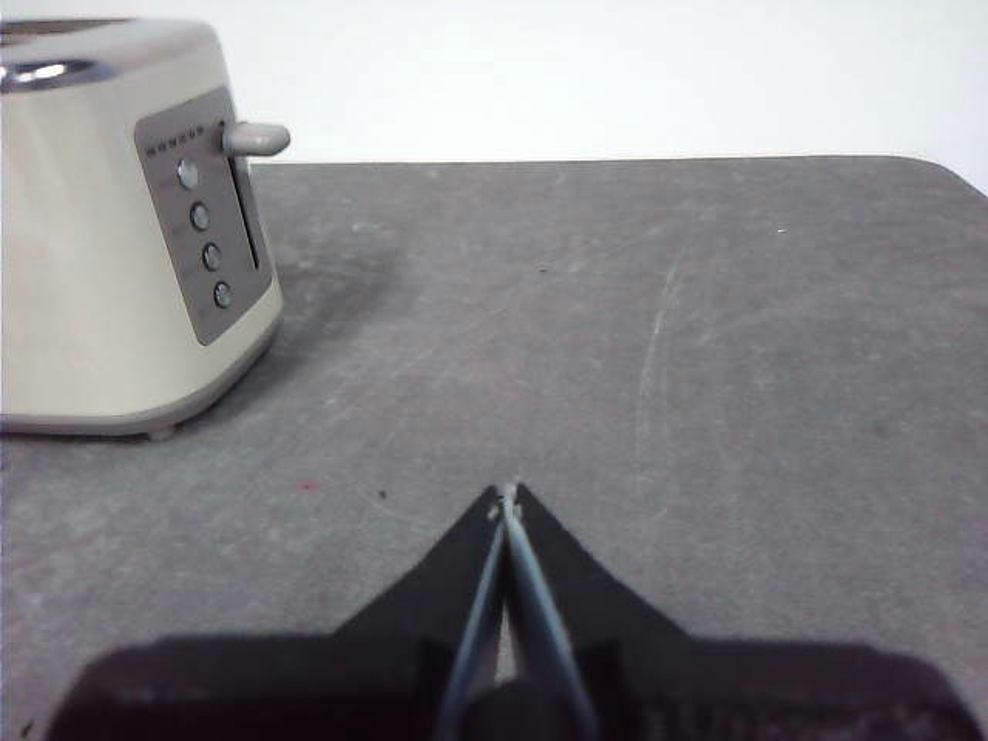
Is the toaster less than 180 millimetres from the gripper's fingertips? no
